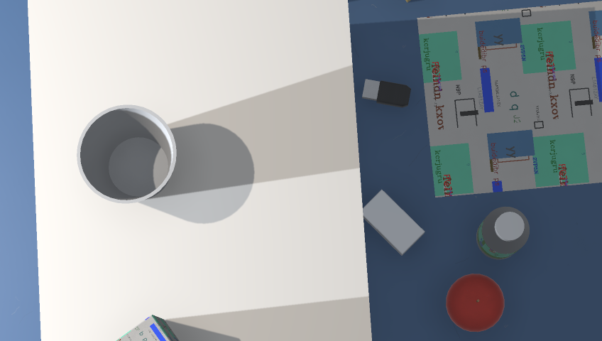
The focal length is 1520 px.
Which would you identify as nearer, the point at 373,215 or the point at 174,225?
the point at 174,225

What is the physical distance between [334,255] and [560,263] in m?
0.423

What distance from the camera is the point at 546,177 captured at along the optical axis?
5.679 ft

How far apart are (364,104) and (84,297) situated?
1.609ft

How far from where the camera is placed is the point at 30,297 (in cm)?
172.8

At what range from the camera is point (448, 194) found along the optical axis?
1.731 m

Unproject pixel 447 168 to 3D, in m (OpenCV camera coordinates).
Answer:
(0.167, -0.002, 1.736)

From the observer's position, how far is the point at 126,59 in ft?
4.651

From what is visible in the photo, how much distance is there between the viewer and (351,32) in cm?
176.2

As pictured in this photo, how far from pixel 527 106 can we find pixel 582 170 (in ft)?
0.315

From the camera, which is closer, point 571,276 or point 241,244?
point 241,244

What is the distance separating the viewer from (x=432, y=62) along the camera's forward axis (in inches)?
69.04

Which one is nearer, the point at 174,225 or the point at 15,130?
the point at 174,225

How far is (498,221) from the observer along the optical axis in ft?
5.260

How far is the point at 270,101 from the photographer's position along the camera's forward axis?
1.408 meters

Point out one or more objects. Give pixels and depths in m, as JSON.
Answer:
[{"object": "bottle", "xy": [502, 233], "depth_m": 1.601}, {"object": "cup", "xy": [126, 154], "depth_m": 1.401}]

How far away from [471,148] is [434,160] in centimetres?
4.4

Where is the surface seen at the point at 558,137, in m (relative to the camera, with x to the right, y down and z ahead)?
(0.293, -0.038, 1.737)
